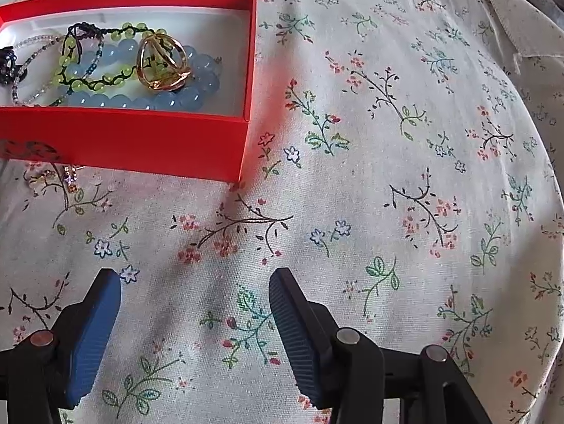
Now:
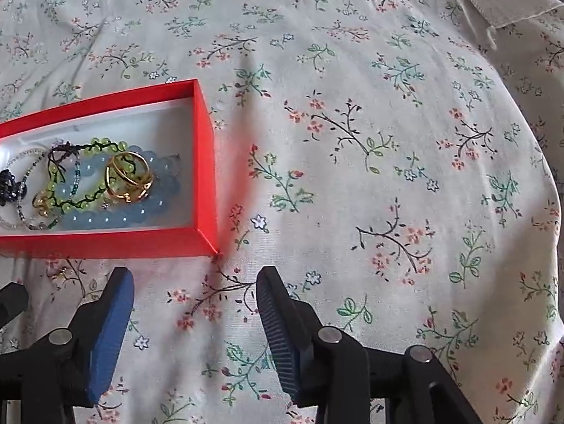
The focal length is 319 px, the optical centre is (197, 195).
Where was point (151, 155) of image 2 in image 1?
[191, 51]
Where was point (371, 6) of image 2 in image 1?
[410, 2]
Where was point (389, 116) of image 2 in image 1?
[424, 94]
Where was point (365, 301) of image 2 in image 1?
[393, 264]
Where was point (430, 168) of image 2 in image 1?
[458, 150]
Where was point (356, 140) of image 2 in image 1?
[393, 105]
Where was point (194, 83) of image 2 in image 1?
out of view
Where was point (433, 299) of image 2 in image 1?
[455, 278]
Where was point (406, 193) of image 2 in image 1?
[436, 166]
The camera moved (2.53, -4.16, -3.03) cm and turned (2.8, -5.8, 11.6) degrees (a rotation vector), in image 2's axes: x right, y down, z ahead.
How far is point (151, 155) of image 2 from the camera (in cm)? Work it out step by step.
Same point in image 1: (191, 51)
Lens distortion: too large to triangulate
Depth by eye: about 18.3 cm
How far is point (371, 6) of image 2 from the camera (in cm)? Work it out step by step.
Same point in image 1: (410, 2)
Lens distortion: too large to triangulate
Depth by eye: about 26.2 cm
